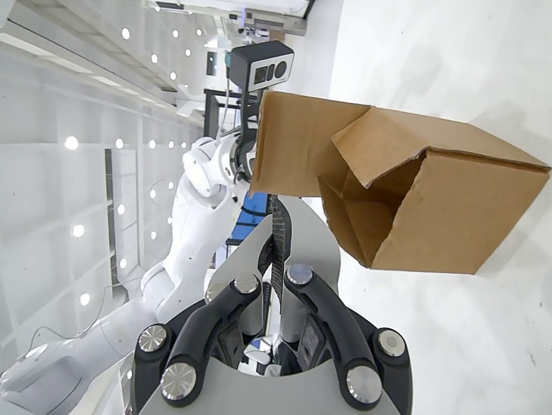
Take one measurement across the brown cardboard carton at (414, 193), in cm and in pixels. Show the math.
True span ≈ 18.7 cm
Opposite edges: (255, 166), (523, 213)
Apparent span = sqrt((523 - 255)^2 + (213 - 166)^2) = 272 px
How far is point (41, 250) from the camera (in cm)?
355.3
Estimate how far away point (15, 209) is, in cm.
320.6
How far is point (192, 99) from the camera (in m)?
5.537
